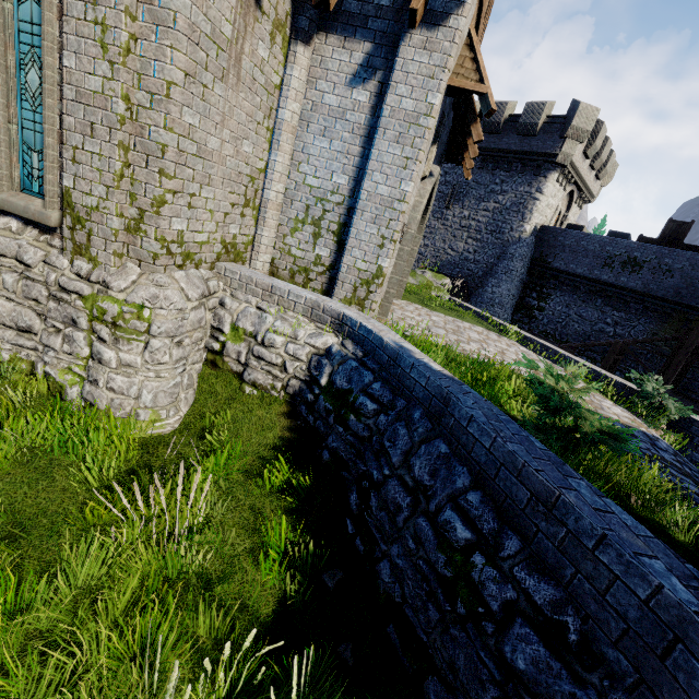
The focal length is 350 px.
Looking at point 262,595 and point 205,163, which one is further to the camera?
point 205,163

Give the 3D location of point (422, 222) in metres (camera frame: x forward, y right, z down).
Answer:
(11.20, 2.33, -4.08)

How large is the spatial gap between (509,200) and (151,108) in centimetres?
2514

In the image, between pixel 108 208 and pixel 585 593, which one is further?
pixel 108 208

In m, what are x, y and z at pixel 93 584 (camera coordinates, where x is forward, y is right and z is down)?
(3.54, -2.59, 2.38)

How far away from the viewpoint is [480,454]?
3.39m

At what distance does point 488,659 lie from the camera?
8.51 feet

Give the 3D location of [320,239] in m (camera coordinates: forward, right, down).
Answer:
(7.65, -0.63, -2.40)

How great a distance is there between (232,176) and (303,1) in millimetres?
3378

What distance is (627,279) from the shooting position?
2075 centimetres

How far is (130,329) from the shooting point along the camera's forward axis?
17.4 feet

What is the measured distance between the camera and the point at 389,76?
6.52 meters

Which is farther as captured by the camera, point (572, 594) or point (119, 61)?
point (119, 61)

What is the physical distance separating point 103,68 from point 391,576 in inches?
277

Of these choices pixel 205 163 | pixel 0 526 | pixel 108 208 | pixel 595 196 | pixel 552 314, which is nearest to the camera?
pixel 0 526

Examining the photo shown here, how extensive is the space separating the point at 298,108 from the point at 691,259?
885 inches

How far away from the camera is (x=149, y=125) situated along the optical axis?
15.6ft

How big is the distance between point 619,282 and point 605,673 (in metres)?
24.6

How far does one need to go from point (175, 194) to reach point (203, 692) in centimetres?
581

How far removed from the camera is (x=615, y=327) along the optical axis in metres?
21.6

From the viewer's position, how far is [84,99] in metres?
4.69

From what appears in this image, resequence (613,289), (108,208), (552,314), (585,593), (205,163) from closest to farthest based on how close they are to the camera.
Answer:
1. (585,593)
2. (108,208)
3. (205,163)
4. (613,289)
5. (552,314)

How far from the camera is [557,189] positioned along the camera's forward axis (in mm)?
24000
